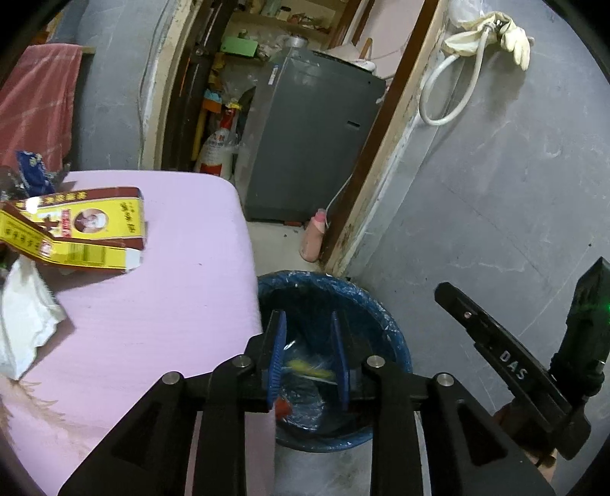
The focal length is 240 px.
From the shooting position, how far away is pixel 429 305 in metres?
0.64

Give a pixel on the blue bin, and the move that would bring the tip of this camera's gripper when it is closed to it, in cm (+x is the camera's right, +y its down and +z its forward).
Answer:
[385, 324], offset (12.6, 7.3, 21.7)

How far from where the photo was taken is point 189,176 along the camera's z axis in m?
0.29

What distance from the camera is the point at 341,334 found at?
0.314 feet

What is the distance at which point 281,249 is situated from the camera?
3.464 feet

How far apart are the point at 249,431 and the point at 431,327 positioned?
2.239ft

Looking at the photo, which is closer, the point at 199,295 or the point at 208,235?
the point at 199,295

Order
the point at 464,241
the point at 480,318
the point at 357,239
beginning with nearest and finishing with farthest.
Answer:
1. the point at 480,318
2. the point at 464,241
3. the point at 357,239

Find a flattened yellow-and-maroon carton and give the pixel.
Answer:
[88,225]

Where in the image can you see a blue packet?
(32, 172)

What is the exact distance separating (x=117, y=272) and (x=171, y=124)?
2.041 feet

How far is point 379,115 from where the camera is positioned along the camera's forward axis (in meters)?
0.69

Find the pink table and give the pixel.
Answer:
[183,305]

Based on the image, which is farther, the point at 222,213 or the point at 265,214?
the point at 265,214

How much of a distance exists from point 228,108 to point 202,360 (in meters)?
1.56

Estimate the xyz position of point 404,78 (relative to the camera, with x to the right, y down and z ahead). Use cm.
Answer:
(32.2, -58.6, 55.1)

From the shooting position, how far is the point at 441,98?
1.764ft

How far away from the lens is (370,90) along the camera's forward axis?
84.0 centimetres

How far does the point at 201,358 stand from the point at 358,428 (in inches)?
8.93

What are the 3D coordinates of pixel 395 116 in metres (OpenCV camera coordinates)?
(0.288, -0.454, 0.617)

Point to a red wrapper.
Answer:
(283, 408)

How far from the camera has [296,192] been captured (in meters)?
1.10
